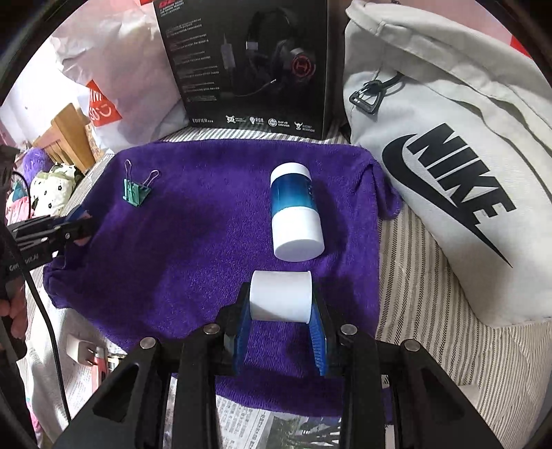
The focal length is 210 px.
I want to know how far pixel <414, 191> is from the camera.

That's 0.154 m.

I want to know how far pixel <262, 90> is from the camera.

That's 0.209 m.

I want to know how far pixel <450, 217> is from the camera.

That's 0.125 m.

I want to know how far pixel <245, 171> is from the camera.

That's 0.211 m.

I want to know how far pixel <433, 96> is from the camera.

That's 0.112 m.

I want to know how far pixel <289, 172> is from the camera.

That's 0.165 m.

